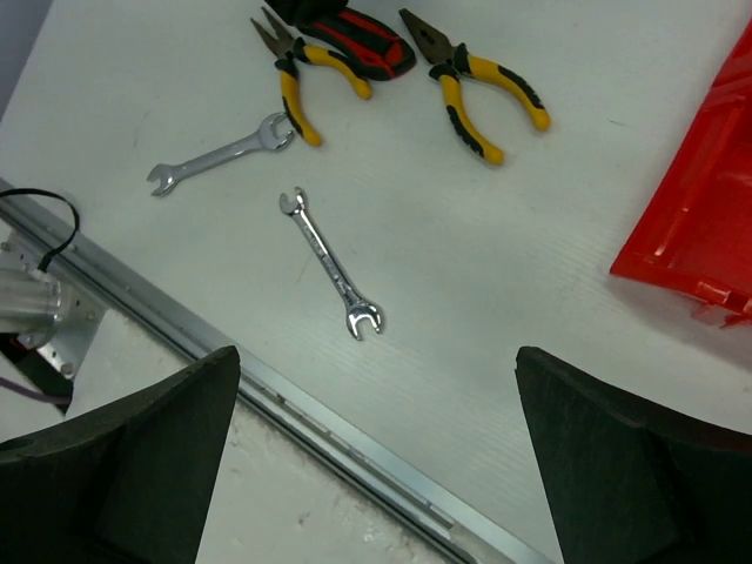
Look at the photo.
1. Given the gripper's current pointing direction, how far ahead of the fingertips is the wrench? I need it in mm.
177 millimeters
2. The wrench on the left side of the tool?
yes
